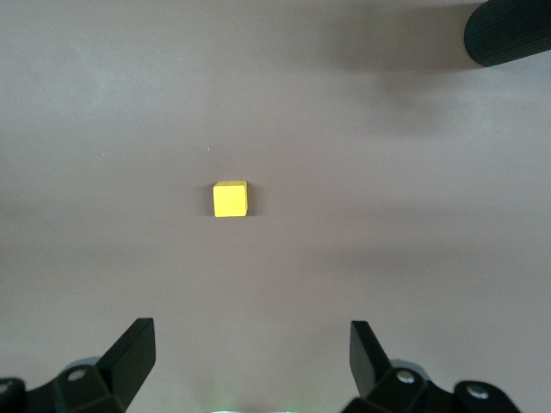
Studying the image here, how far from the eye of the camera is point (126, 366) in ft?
0.398

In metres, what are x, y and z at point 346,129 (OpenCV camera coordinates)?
(0.114, -0.129, 0.549)

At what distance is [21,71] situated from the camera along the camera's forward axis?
51.1 cm

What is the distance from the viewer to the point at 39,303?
603 mm

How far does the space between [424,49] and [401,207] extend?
259 mm

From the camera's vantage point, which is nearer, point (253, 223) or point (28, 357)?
point (253, 223)

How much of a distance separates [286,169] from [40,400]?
485mm

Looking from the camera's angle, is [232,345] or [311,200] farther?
[232,345]

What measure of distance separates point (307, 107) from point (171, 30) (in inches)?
9.44

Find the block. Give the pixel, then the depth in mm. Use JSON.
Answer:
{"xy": [229, 198], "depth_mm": 517}

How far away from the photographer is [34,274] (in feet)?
1.936

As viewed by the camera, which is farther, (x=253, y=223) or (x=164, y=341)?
(x=164, y=341)

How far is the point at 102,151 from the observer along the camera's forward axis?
544 mm

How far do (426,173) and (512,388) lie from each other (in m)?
0.502

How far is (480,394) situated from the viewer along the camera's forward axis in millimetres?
94

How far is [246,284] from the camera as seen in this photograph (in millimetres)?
608

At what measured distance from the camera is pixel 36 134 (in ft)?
1.751

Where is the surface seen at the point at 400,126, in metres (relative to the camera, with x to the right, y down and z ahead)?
(0.204, -0.135, 0.551)
